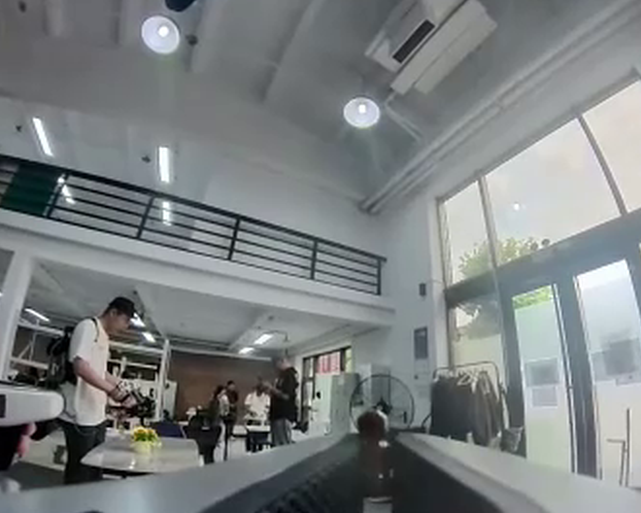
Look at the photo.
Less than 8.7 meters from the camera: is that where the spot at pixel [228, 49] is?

Yes.

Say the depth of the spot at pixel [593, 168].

The depth of the spot at pixel [593, 168] is 2.36 meters.

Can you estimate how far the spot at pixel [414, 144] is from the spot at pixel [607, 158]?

Measured point to point, the spot at pixel [607, 158] and the spot at pixel [414, 144] are 3.39 meters apart.

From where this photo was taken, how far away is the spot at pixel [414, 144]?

Along the camera's viewing axis, the spot at pixel [414, 144] is 5.19 meters out.

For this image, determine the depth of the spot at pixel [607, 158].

Measured from the camera, the spot at pixel [607, 158] is 2.22 meters away.

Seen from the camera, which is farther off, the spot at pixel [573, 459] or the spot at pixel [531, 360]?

Out of the spot at pixel [573, 459] and the spot at pixel [531, 360], the one further from the camera is the spot at pixel [531, 360].

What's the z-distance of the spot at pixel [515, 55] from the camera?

Seen from the camera, the spot at pixel [515, 55] lies at a depth of 3.18 meters.

